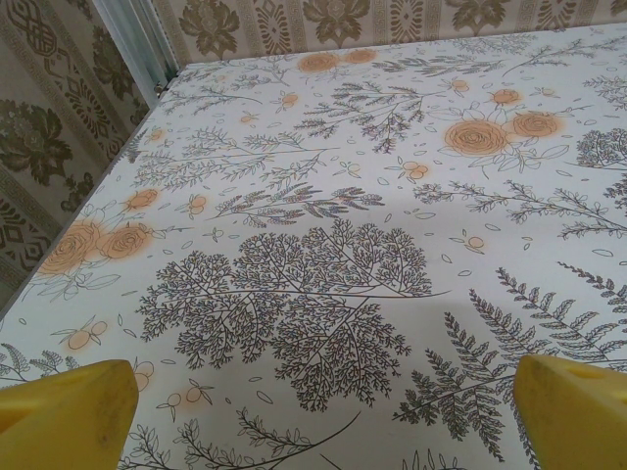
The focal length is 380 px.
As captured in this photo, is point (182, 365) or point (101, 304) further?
point (101, 304)

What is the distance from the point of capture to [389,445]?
14.7 cm

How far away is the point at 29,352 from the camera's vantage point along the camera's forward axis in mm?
200

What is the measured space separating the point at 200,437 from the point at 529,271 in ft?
0.56

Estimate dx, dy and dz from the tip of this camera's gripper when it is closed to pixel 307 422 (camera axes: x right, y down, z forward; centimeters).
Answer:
(-0.6, 4.3, 6.3)

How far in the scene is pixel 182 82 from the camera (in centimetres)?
38.4

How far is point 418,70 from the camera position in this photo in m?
0.33

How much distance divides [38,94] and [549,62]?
424mm

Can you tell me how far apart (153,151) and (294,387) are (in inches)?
9.14

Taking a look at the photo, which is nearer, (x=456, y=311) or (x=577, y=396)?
(x=577, y=396)

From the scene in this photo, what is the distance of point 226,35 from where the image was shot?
42.7 cm

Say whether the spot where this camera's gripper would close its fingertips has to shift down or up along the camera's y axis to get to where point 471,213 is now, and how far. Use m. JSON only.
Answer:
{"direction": "up", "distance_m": 0.047}

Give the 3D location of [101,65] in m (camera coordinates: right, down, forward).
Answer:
(-0.221, -0.175, 0.387)

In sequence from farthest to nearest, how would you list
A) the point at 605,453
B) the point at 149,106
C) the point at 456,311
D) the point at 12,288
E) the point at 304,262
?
the point at 149,106
the point at 12,288
the point at 304,262
the point at 456,311
the point at 605,453

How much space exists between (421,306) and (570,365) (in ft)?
0.33

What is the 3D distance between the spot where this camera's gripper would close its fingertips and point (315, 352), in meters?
0.09

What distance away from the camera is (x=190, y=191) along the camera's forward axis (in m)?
0.27

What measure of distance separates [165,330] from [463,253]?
0.526 feet

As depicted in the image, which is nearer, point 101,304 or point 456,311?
point 456,311

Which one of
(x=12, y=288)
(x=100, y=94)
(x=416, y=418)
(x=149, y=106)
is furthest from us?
(x=149, y=106)

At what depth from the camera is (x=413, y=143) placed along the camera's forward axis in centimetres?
26.4

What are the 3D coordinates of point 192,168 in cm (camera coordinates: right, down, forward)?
(-9.3, -5.0, 28.5)

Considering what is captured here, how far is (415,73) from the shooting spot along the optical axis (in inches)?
12.82

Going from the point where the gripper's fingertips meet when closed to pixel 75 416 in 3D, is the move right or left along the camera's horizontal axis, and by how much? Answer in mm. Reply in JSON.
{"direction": "left", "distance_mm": 48}

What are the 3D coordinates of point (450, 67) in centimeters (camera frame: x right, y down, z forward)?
(11.4, -14.4, 32.4)

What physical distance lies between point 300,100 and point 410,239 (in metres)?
0.18

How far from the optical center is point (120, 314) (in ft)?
0.68
